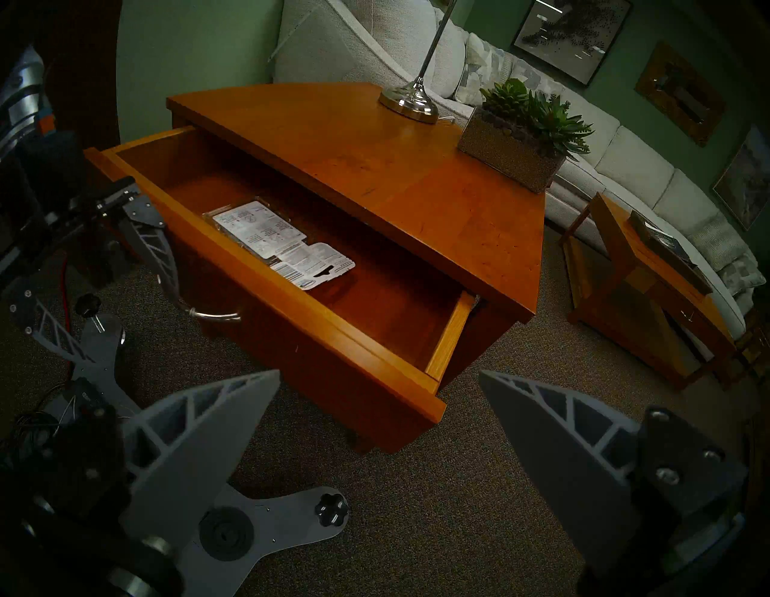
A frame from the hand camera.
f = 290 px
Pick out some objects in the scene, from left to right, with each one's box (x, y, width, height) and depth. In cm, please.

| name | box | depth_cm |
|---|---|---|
| wooden coffee table | [87, 83, 458, 369] | 30.8 |
| white blister package | [212, 201, 143, 90] | 33.7 |
| white sofa | [274, 0, 478, 339] | 84.6 |
| silver table lamp | [379, 0, 78, 124] | 61.7 |
| patterned throw pillow | [454, 33, 61, 73] | 169.1 |
| brown rectangular planter | [458, 107, 108, 86] | 54.7 |
| green succulent plant | [481, 78, 112, 83] | 49.6 |
| patterned throw pillow | [510, 58, 54, 38] | 198.9 |
| wooden coffee table | [559, 193, 176, 196] | 156.4 |

